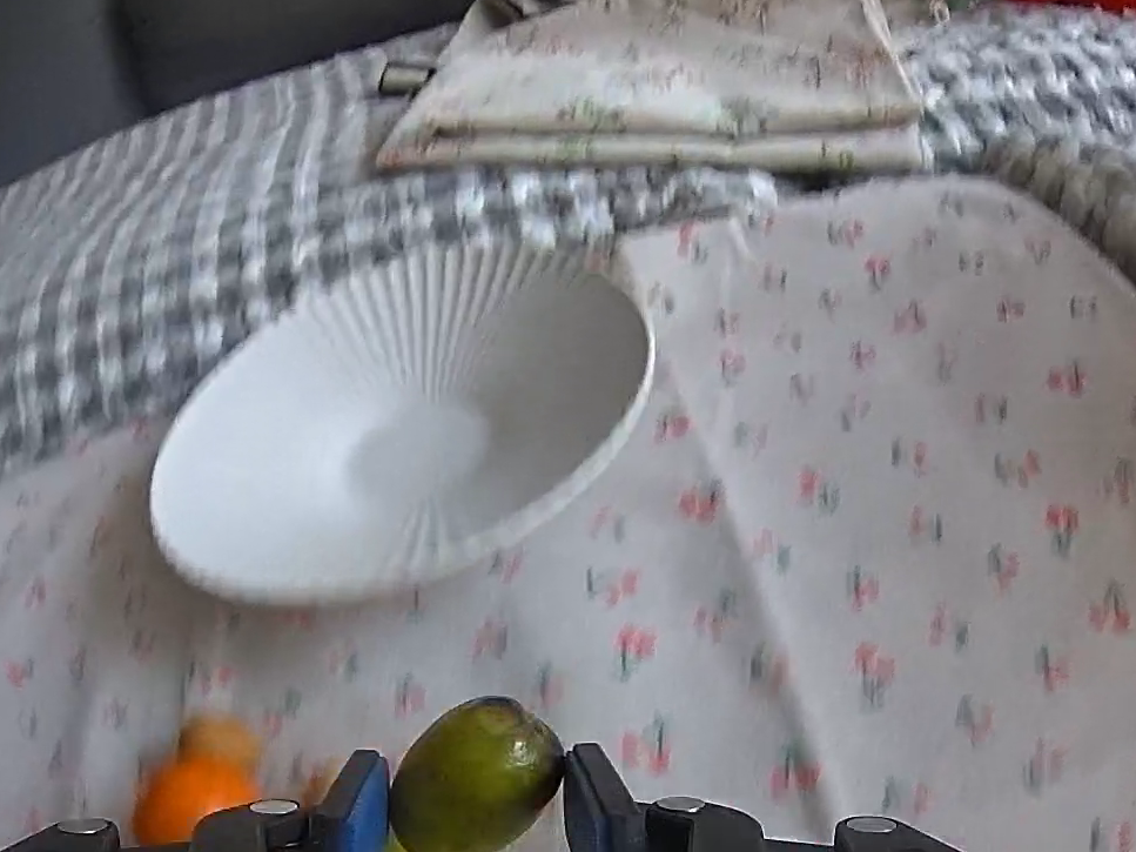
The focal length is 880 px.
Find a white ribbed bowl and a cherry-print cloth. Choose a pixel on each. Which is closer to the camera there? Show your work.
White ribbed bowl: at (429, 410), depth ~ 39.3 cm
Cherry-print cloth: at (932, 543), depth ~ 26.7 cm
Compare the depths: 26.7 < 39.3
Closer: cherry-print cloth
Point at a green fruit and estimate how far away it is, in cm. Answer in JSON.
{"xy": [481, 771], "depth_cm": 13.0}
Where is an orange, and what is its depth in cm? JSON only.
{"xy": [194, 786], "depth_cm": 25.3}
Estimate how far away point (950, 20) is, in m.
0.448
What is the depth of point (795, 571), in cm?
28.0
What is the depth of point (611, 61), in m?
0.502
